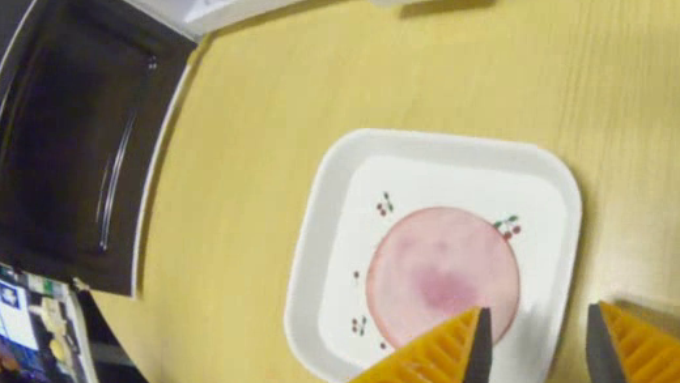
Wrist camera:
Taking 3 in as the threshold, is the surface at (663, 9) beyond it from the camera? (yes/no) yes
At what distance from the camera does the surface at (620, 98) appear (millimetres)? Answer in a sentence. From the lens, the surface at (620, 98) is about 157 mm away.
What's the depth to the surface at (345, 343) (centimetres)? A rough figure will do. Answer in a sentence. The estimated depth of the surface at (345, 343) from the camera is 23 cm.
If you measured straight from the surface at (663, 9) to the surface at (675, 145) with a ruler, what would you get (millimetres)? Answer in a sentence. Taking depth into account, the surface at (663, 9) and the surface at (675, 145) are 89 mm apart.
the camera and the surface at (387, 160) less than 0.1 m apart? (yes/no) no
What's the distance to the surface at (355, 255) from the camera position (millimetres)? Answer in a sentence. Relative to the camera, the surface at (355, 255) sits at a depth of 241 mm.
